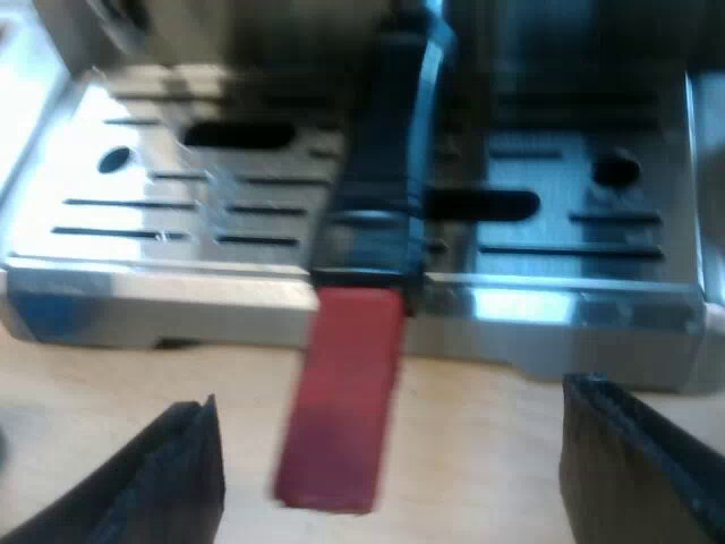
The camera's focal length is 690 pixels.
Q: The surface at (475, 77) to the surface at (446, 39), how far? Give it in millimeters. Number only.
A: 120
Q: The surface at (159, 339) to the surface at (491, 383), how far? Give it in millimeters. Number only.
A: 150
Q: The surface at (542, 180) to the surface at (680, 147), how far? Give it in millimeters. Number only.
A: 56
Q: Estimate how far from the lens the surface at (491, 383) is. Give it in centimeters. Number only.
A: 30.2
